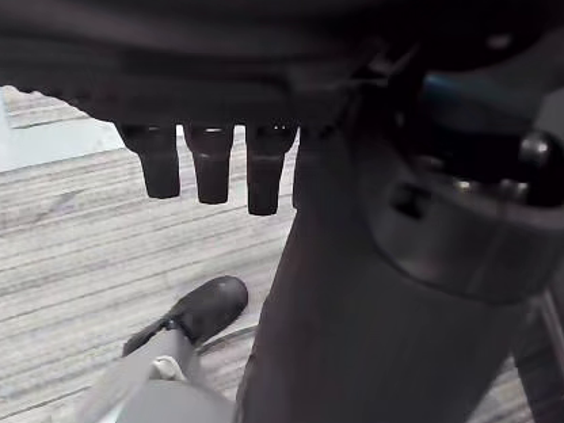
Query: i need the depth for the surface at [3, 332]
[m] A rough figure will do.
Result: 0.53 meters.
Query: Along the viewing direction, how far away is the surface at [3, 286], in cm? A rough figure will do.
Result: 54 centimeters.
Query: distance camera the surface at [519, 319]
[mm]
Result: 77 millimeters.
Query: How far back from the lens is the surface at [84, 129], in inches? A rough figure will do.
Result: 24 inches.
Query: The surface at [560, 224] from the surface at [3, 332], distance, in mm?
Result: 650 millimeters.
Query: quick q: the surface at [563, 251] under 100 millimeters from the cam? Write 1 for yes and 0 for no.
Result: 1
